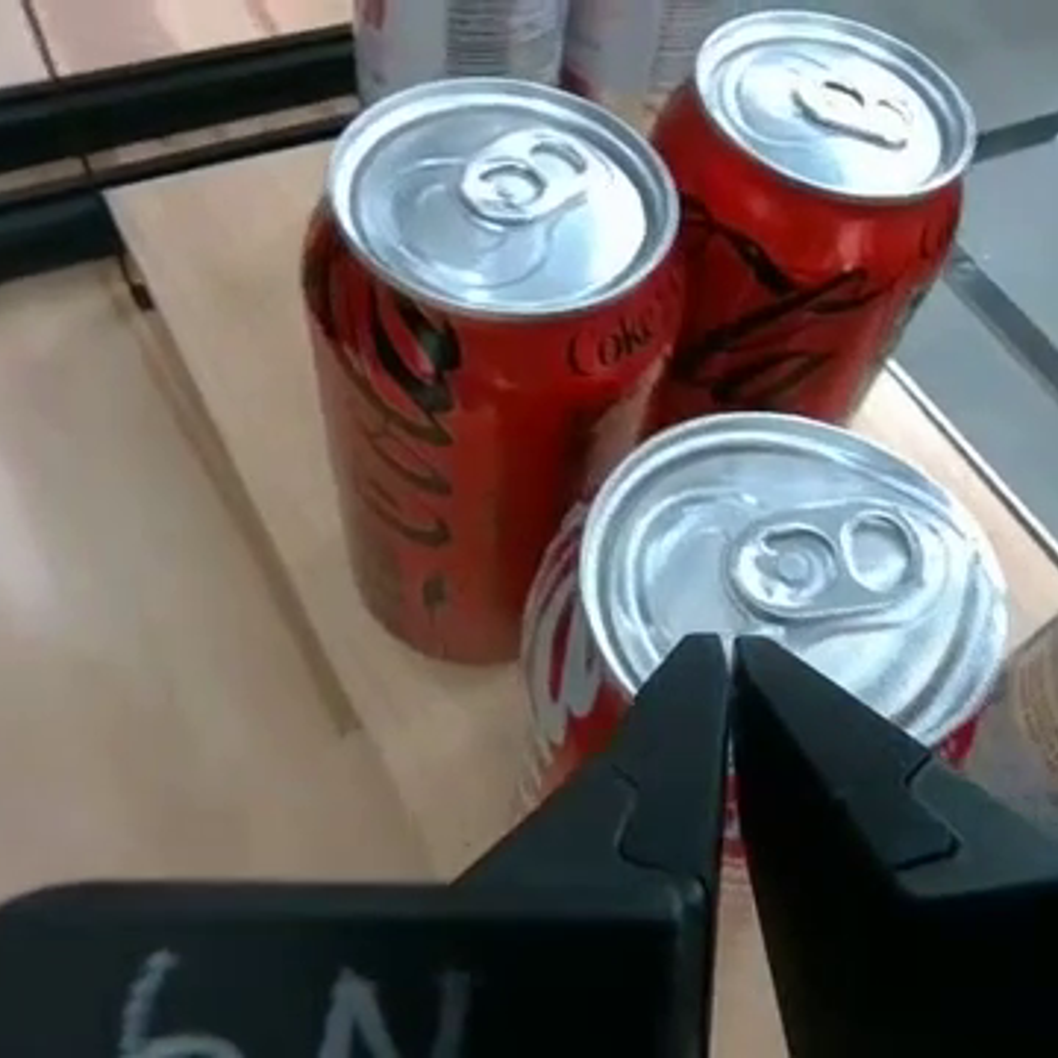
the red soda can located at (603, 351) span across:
5.6 cm
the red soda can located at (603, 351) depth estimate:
14.8 cm
